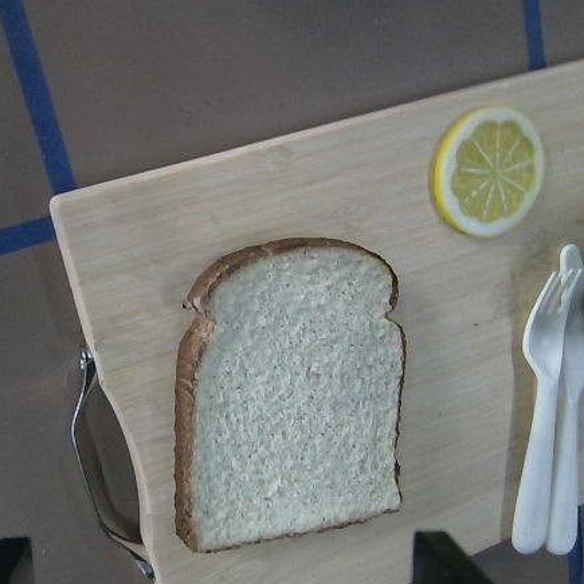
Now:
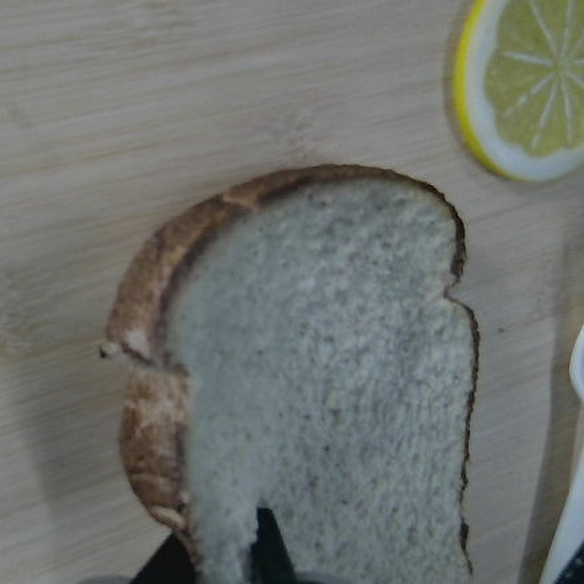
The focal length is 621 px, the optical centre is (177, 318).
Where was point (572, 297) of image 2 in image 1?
[520, 304]
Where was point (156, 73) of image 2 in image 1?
[278, 194]
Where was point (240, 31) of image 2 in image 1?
[319, 170]
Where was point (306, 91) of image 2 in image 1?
[353, 197]
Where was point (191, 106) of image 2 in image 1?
[294, 208]
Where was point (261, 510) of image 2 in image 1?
moved
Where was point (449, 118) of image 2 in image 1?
[433, 205]
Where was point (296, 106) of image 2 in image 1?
[348, 204]
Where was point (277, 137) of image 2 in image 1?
[338, 221]
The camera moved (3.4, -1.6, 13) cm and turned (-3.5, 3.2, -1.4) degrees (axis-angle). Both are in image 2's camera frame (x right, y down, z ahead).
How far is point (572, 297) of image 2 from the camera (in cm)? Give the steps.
Match in image 1: (520, 304)
Lens distortion: small
Without the rotation = (520, 304) rotated by (3.5, -3.2, 1.4) degrees = (478, 275)
Parallax in x = 478 - 572 = -94 px
Pixels from centre = 478 - 177 = 301 px
Depth = (focal length · move right - pixels from centre · move ahead) / parallax = (621 · 3.4 - 301 · 13) / (-94) = (2111.4 - 3913) / (-94) = -1801.6 / (-94) = 19.2 cm
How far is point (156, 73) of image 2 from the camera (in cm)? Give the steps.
Match in image 1: (278, 194)
Lens distortion: small
Without the rotation = (278, 194) rotated by (3.5, -3.2, 1.4) degrees = (247, 157)
Parallax in x = 247 - 156 = 91 px
Pixels from centre = 247 - 177 = 70 px
Depth = (focal length · move right - pixels from centre · move ahead) / parallax = (621 · 3.4 - 70 · 13) / 91 = (2111.4 - 910) / 91 = 1201.4 / 91 = 13.2 cm
